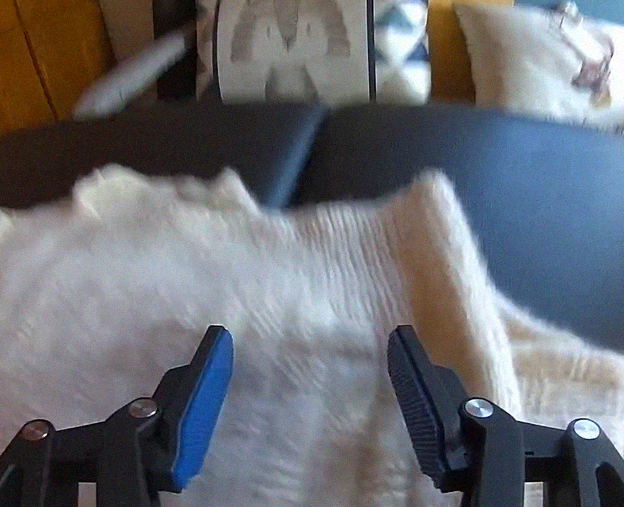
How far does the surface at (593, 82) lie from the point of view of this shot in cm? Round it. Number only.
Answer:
51
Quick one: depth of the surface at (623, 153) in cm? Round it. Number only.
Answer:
25
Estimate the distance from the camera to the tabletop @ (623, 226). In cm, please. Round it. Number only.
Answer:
19
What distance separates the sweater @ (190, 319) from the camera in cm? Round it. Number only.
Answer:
16
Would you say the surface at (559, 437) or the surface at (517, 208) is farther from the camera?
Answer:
surface at (517, 208)
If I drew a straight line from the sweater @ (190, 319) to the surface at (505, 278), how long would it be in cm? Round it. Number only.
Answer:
15
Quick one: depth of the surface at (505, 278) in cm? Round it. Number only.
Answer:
18
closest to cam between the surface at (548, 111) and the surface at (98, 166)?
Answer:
surface at (98, 166)
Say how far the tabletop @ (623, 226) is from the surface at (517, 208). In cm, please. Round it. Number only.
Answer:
8
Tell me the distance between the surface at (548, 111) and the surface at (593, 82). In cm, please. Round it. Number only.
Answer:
13
